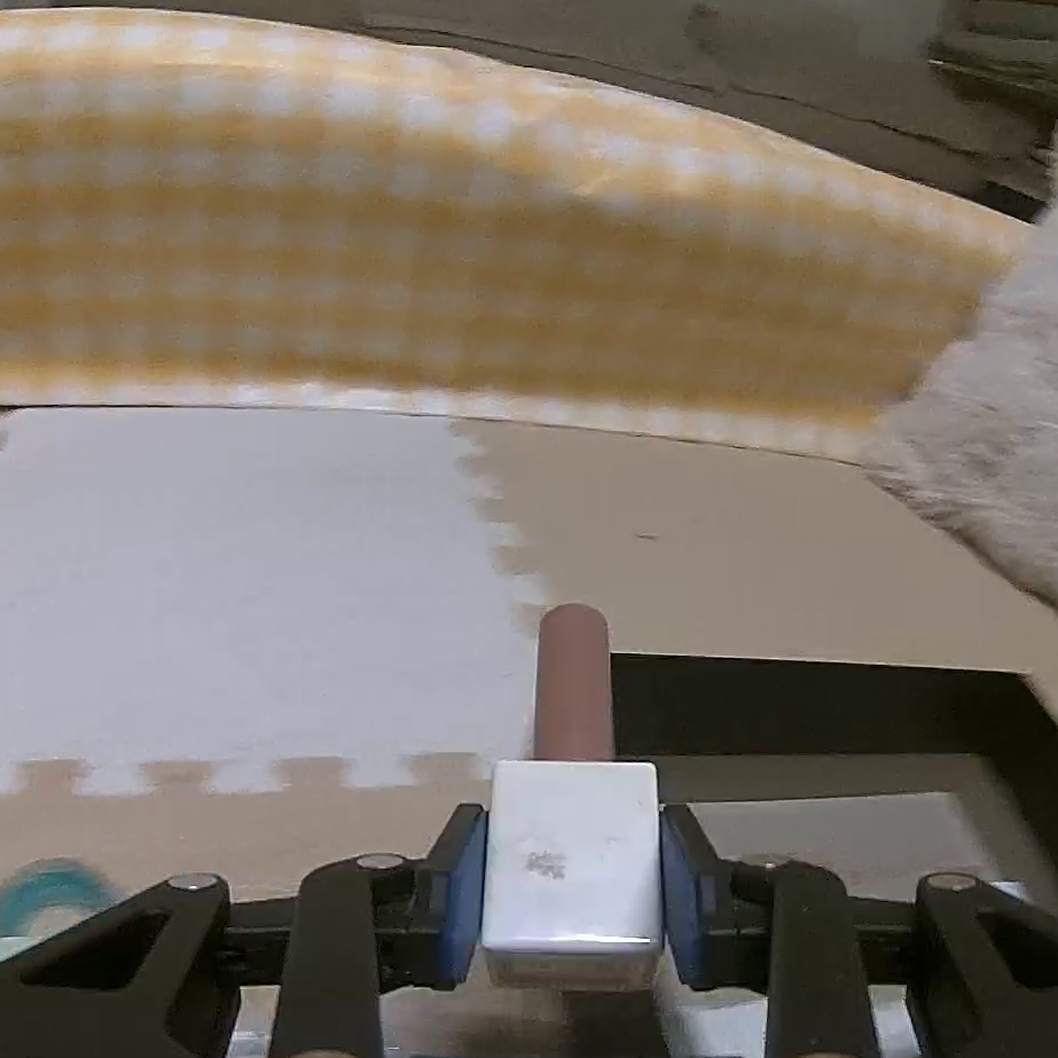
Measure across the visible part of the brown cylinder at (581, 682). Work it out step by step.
Physical size ≈ 1.6 cm
Edges: (537, 682), (611, 682)
Size in the image = 611 - 537 = 74 px
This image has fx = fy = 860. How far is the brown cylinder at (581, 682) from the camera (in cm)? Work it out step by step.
Distance = focal length × physical size / size in the image = 860 × 1.6 / 74 = 18.6 cm
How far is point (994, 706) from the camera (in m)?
0.314
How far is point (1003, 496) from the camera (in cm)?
53.0
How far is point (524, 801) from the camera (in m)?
0.145
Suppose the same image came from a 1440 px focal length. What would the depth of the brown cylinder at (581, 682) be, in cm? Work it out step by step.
Distance = focal length × physical size / size in the image = 1440 × 1.6 / 74 = 31.1 cm
